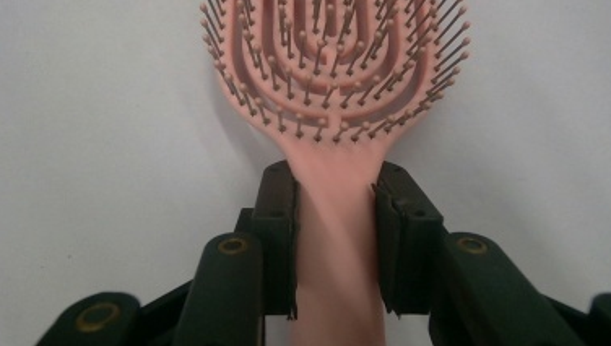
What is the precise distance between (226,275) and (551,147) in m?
0.109

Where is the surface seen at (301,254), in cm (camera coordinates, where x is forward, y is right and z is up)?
(8.7, -0.1, -2.0)

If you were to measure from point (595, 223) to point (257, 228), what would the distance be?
0.107 m

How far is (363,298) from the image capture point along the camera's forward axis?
0.085m

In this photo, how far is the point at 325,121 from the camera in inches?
3.40

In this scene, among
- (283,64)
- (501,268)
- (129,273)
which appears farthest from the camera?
(129,273)

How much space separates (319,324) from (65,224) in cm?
8.4

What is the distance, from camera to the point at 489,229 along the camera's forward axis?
10.9 cm

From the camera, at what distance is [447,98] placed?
114 millimetres

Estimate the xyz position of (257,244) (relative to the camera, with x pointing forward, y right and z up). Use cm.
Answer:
(7.0, -0.9, -1.4)

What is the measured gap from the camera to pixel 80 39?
11.5cm

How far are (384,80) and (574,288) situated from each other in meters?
0.087

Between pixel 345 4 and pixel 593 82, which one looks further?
pixel 593 82

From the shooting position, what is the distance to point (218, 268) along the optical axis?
0.063 metres

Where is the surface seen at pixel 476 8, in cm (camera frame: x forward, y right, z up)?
(11.8, 5.8, 5.6)

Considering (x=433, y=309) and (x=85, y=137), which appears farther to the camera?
(x=85, y=137)

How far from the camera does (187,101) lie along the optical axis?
0.113 m

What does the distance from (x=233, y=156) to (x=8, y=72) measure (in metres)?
0.080

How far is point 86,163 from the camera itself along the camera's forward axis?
111mm

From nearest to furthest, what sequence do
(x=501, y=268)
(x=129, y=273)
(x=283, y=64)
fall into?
(x=501, y=268), (x=283, y=64), (x=129, y=273)

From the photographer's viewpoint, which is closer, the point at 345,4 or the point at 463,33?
the point at 345,4

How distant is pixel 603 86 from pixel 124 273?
0.165m

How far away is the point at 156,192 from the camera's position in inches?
4.34
